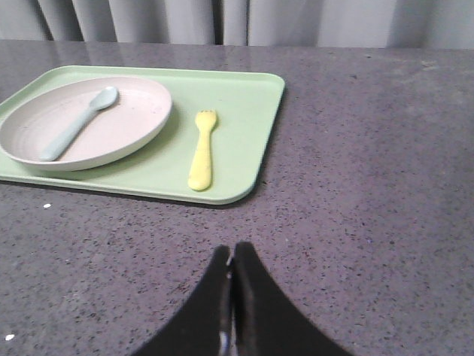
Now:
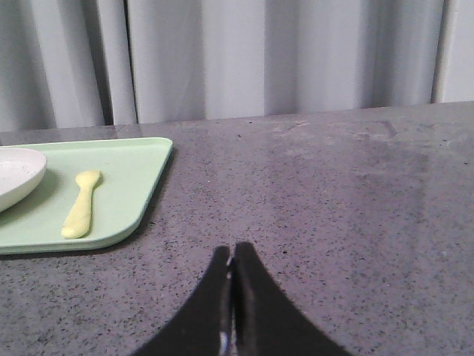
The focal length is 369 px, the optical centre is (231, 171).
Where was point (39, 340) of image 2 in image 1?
[179, 288]
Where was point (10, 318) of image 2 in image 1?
[156, 261]
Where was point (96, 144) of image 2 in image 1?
[209, 75]
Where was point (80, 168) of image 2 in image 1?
[197, 104]
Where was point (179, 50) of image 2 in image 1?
out of view
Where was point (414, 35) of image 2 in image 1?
out of view
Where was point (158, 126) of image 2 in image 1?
[268, 52]
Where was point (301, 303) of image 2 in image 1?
[401, 304]
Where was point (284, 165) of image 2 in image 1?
[402, 127]
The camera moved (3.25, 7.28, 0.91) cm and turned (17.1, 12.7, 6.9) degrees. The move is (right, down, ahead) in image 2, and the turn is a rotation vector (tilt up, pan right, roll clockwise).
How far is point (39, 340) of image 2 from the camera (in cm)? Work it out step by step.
Match in image 1: (179, 288)
Lens distortion: small
With the camera's turn undone = (179, 288) rotated by (-17.1, -12.7, -6.9) degrees = (100, 452)
Shift in y = 452 - 340 = 112 px
Pixels from centre = 452 - 171 = 281 px
Depth = (focal length × move down - pixels from centre × move ahead) / shift = (369 × 7.28 - 281 × 0.91) / 112 = (2686.32 - 255.71) / 112 = 2430.61 / 112 = 21.7 cm
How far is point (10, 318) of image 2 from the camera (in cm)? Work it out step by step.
Match in image 1: (156, 261)
Lens distortion: small
With the camera's turn undone = (156, 261) rotated by (-17.1, -12.7, -6.9) degrees = (69, 421)
Shift in y = 421 - 318 = 103 px
Pixels from centre = 421 - 171 = 250 px
Depth = (focal length × move down - pixels from centre × move ahead) / shift = (369 × 7.28 - 250 × 0.91) / 103 = (2686.32 - 227.5) / 103 = 2458.82 / 103 = 23.9 cm
